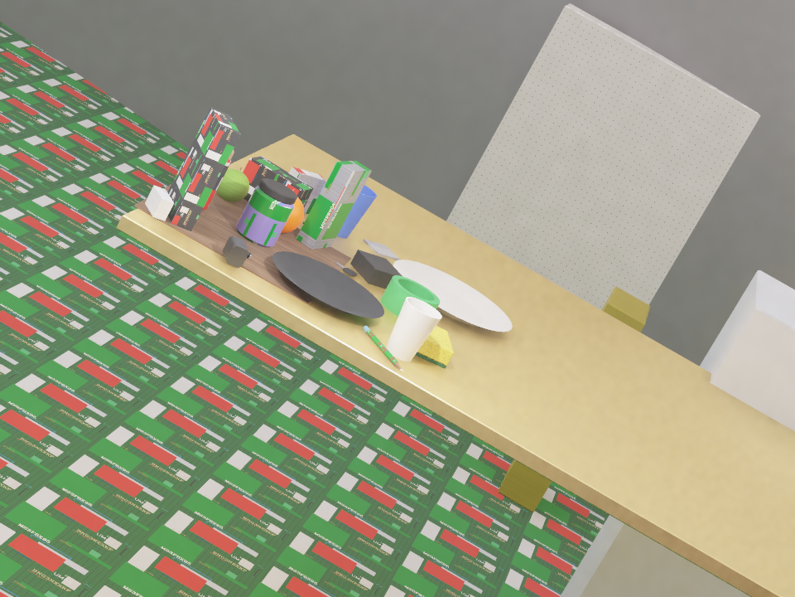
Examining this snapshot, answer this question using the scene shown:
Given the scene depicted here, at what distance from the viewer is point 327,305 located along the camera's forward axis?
3.351m

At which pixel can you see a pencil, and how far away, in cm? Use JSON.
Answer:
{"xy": [382, 347], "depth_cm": 329.7}

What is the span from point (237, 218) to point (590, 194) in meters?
3.164

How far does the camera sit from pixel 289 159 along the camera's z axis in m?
4.181

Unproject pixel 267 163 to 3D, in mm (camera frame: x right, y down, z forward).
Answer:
(-250, -259, 3729)

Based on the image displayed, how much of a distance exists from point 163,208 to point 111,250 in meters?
2.573

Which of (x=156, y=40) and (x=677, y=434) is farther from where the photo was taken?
(x=156, y=40)

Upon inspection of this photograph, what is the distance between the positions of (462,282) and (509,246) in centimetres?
280.1

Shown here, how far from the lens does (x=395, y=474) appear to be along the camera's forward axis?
5.361m

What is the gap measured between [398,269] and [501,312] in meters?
0.236

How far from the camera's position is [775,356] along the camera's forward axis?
4.213 m

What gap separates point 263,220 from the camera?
136.50 inches

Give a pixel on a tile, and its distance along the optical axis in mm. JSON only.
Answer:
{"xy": [381, 249], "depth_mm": 3872}

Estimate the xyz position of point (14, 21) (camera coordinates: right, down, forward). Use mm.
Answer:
(-1511, -1093, 7630)

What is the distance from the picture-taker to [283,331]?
5985mm

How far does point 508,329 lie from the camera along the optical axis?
374.5cm

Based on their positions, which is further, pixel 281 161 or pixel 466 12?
pixel 466 12

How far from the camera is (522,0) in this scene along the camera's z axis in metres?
6.748

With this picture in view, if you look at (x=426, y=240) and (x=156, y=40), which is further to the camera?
(x=156, y=40)
